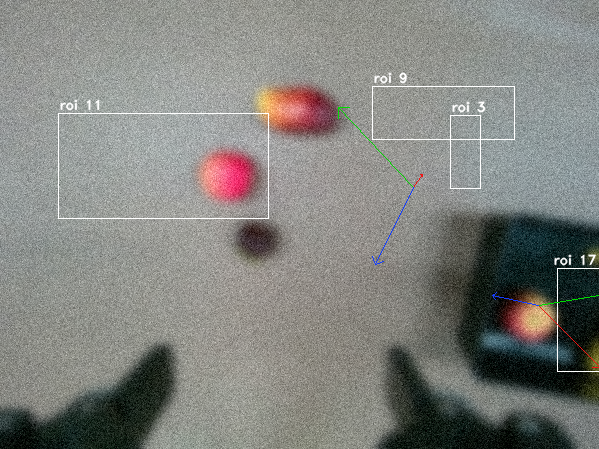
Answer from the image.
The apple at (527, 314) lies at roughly 0.523 m from the camera.
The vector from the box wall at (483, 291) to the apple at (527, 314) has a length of 0.072 m.
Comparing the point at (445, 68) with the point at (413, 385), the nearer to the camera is the point at (413, 385).
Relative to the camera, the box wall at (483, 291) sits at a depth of 0.524 m.
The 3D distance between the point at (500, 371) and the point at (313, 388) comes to 0.304 m.
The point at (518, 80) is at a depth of 0.541 m.
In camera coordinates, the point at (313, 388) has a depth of 0.642 m.
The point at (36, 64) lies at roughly 0.608 m from the camera.
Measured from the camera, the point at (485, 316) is 0.500 m away.
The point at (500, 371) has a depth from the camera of 0.535 m.
